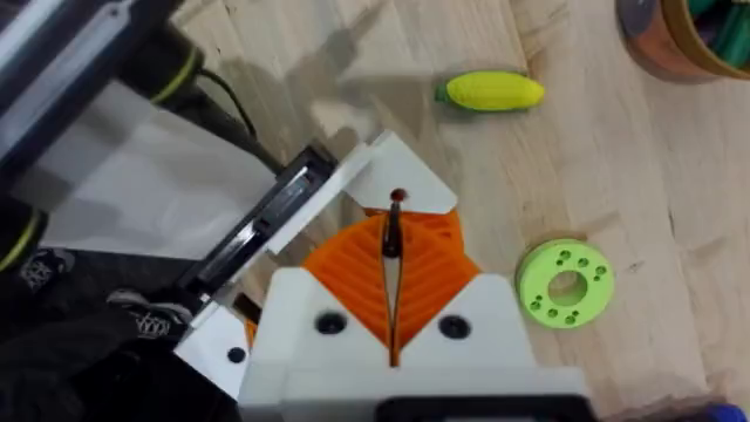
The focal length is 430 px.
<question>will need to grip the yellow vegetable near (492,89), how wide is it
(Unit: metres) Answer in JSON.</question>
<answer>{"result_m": 0.033}</answer>
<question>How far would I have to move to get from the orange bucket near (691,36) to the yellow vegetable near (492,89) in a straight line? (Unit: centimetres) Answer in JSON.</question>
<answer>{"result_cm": 13.0}</answer>
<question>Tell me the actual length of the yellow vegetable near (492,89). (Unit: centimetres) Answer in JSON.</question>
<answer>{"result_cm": 9.0}</answer>
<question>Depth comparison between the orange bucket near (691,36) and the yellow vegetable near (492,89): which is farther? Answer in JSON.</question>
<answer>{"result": "yellow vegetable"}</answer>
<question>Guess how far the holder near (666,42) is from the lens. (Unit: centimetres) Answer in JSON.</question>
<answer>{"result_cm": 29.3}</answer>
